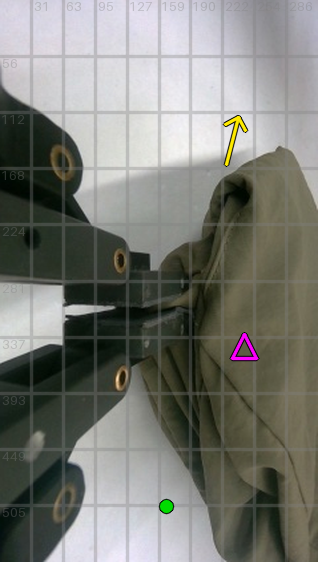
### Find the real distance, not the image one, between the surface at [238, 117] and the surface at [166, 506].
25 centimeters.

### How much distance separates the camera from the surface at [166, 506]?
17 centimeters.

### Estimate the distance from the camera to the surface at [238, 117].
20 centimeters.

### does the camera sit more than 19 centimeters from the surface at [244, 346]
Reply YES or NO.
NO.

